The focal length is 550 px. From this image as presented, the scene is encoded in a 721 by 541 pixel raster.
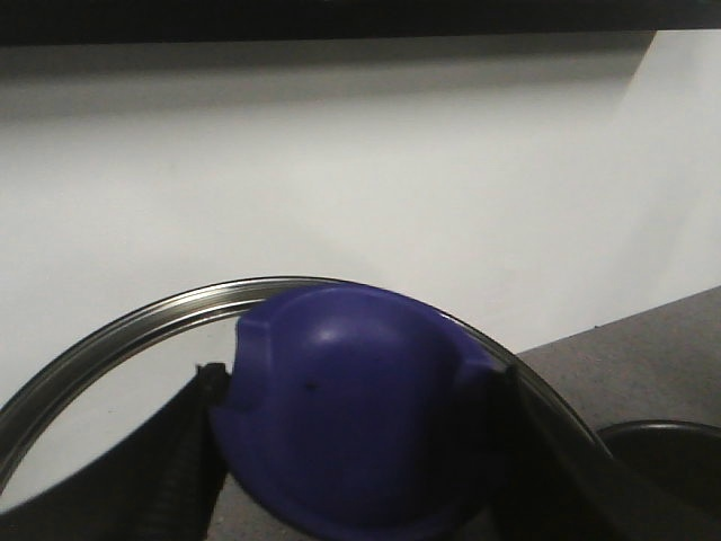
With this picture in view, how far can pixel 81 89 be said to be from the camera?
10.48 inches

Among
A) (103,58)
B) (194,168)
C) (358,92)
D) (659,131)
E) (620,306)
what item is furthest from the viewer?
(620,306)

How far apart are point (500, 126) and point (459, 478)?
33.7 cm

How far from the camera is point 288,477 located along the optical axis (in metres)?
0.104

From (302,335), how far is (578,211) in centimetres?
41.5

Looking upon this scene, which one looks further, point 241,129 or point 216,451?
point 241,129

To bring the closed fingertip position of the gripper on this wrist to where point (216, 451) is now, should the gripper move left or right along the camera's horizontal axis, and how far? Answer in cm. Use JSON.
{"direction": "left", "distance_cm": 2.6}

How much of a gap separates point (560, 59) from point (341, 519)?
383 millimetres

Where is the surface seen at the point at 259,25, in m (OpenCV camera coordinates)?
(-0.042, -0.091, 0.229)

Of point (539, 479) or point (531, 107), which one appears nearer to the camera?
point (539, 479)

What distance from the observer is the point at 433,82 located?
36.0 centimetres

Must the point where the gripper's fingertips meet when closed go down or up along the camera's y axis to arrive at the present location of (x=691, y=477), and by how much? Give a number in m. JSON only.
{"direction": "down", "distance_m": 0.136}

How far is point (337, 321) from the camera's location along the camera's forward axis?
0.133 meters

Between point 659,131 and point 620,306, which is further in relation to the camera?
point 620,306

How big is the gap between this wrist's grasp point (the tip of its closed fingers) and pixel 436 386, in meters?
0.019

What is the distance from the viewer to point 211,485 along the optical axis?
0.101 m

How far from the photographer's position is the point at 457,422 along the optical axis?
115mm

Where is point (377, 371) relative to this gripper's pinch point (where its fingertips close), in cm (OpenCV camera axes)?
(0.4, -0.5, 1.2)

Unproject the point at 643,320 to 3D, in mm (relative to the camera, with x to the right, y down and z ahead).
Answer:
(298, 76, 591)

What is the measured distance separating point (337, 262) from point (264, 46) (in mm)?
149

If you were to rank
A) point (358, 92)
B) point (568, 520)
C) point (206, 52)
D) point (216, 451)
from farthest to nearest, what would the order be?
point (358, 92) > point (206, 52) > point (216, 451) > point (568, 520)

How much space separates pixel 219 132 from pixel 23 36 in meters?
0.118

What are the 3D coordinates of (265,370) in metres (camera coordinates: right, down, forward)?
(-0.020, 0.025, 0.114)

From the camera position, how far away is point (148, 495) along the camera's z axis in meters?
0.071

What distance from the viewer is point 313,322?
13.0 centimetres

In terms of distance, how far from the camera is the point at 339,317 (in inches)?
5.24

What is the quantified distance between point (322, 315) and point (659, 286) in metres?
0.579
